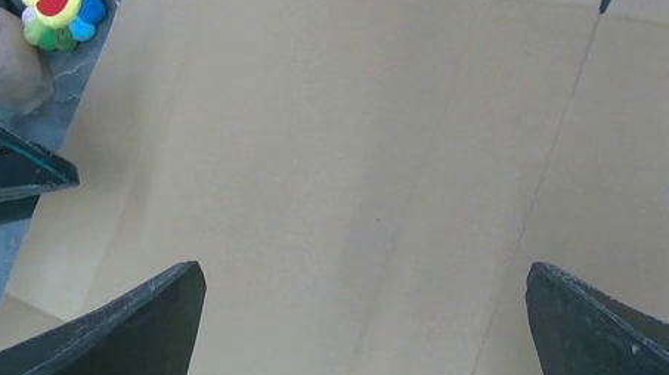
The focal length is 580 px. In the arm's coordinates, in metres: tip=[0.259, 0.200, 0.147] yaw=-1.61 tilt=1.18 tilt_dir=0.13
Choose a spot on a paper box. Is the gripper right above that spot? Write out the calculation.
Paper box: pixel (365, 151)
Where the gripper would land: (473, 313)
Error right in the image ≈ -0.052 m
Error up in the image ≈ 0.086 m
Image right, in the arm's axes = (cos(yaw), sin(yaw)) = (cos(-1.61), sin(-1.61)) = (-0.039, -0.999)
Image up, in the arm's axes = (-sin(yaw), cos(yaw)) = (0.999, -0.039)
Move = error right * image right + error up * image up = -0.052 * (-0.039, -0.999) + 0.086 * (0.999, -0.039) = (0.088, 0.049) m
New position = tip + move = (0.259, 0.200) + (0.088, 0.049) = (0.347, 0.249) m
Length of the move = sqrt(0.088^2 + 0.049^2) = 0.101 m
Lined up (within 0.02 m)? 0.101 >= 0.02, so no
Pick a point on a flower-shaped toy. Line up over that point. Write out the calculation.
Flower-shaped toy: pixel (64, 16)
Where the gripper would land: (473, 313)
Error right in the image ≈ -0.271 m
Error up in the image ≈ 0.211 m
Image right, in the arm's axes = (cos(yaw), sin(yaw)) = (cos(-1.61), sin(-1.61)) = (-0.039, -0.999)
Image up, in the arm's axes = (-sin(yaw), cos(yaw)) = (0.999, -0.039)
Move = error right * image right + error up * image up = -0.271 * (-0.039, -0.999) + 0.211 * (0.999, -0.039) = (0.221, 0.263) m
New position = tip + move = (0.259, 0.200) + (0.221, 0.263) = (0.480, 0.463) m
Length of the move = sqrt(0.221^2 + 0.263^2) = 0.344 m
Already lined up (within 0.02 m)? 0.344 >= 0.02, so no
